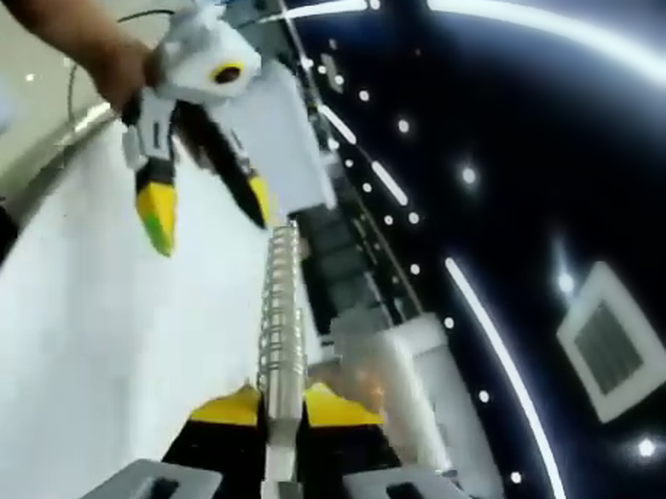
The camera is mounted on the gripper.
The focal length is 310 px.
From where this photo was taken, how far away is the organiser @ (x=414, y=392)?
The organiser @ (x=414, y=392) sits about 391 mm away.
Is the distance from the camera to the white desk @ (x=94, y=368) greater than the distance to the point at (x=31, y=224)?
yes
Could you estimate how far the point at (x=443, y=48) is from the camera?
Somewhere near 2677 mm.
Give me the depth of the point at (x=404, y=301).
I'd say 5641 mm.
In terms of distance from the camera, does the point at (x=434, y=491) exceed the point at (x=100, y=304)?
no
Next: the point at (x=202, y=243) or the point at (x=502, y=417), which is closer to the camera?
The point at (x=202, y=243).
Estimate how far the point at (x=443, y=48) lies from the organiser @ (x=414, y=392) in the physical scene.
About 3481 mm apart.
